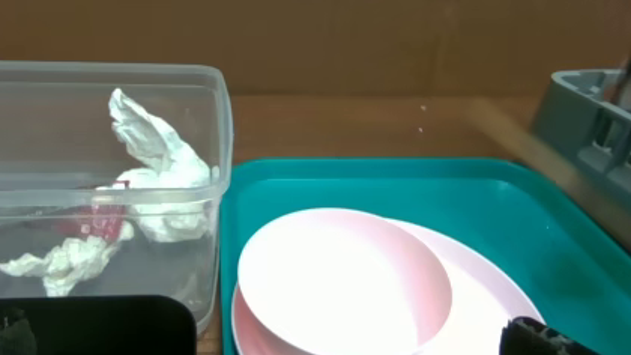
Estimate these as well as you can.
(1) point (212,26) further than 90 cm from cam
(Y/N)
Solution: N
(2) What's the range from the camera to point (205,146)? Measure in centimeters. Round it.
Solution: About 40 cm
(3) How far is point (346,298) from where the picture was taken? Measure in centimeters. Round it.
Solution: About 32 cm
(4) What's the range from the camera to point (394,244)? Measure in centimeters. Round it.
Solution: About 33 cm
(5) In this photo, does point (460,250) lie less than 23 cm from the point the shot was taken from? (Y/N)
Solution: N
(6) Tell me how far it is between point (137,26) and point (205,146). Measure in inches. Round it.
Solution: About 9 in
